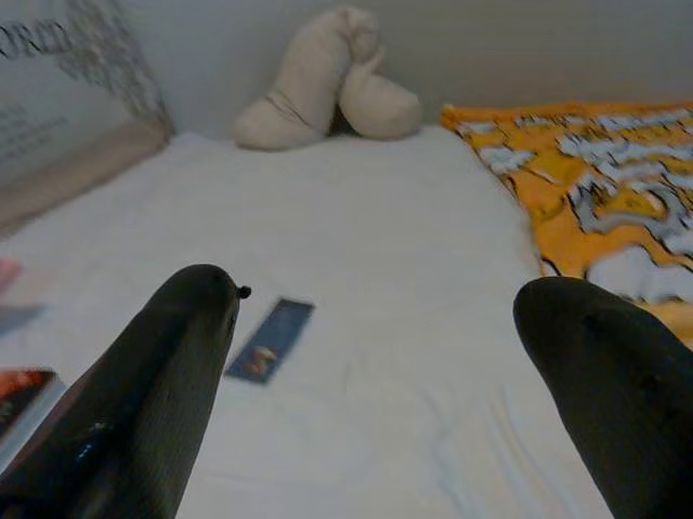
(1) Which is at less depth: the bookmark at (271,337) or the point at (315,43)?
Solution: The bookmark at (271,337).
(2) From the point at (593,111), how far is the point at (441,399)?
Solution: 106.6 cm.
(3) Measured from the camera, is the point at (680,349) farther than the point at (640,135)? (yes/no)
Solution: No.
(4) How long would a straight line from the bookmark at (271,337) to the point at (640,135) be?
Solution: 90.4 cm.
(5) how far apart the point at (655,226) and the point at (680,349)
Solution: 58.0 cm.
